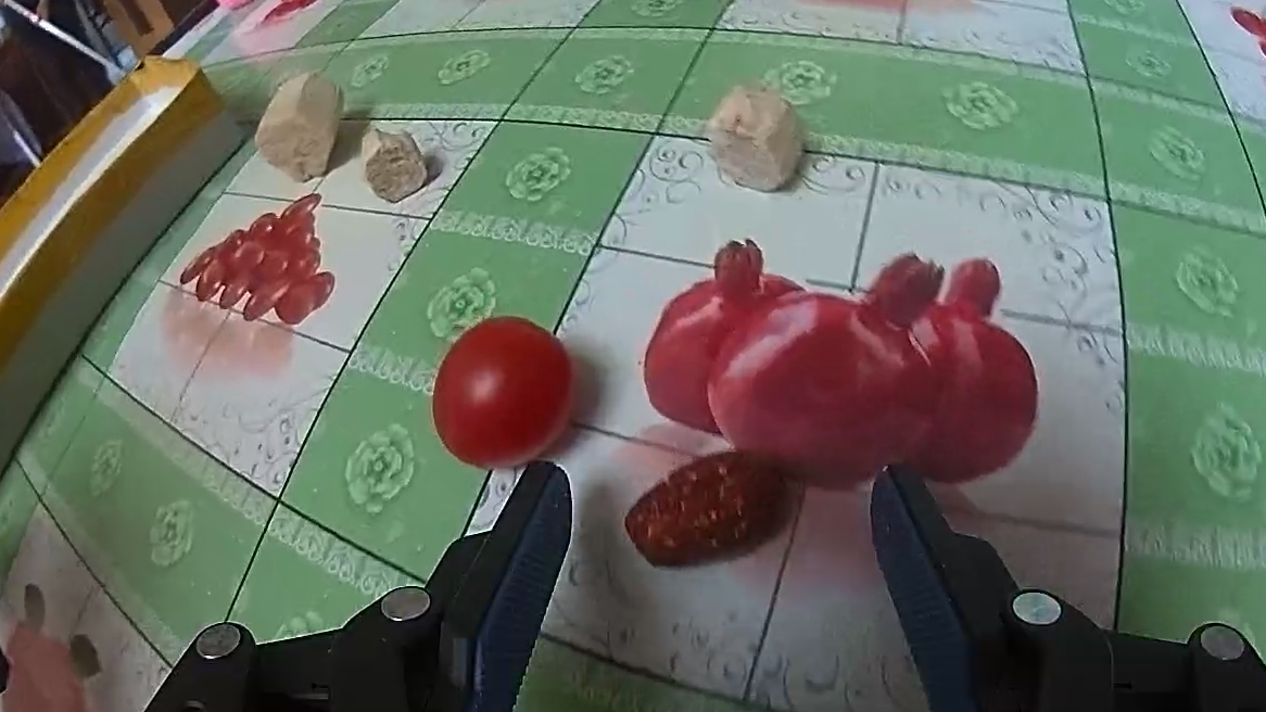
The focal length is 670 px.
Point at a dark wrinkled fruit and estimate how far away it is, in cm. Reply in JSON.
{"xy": [716, 507], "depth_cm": 11.6}
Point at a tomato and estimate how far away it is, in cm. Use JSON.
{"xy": [504, 384], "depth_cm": 12.5}
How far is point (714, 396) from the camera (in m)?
0.144
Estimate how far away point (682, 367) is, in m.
0.150
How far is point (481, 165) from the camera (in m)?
0.203
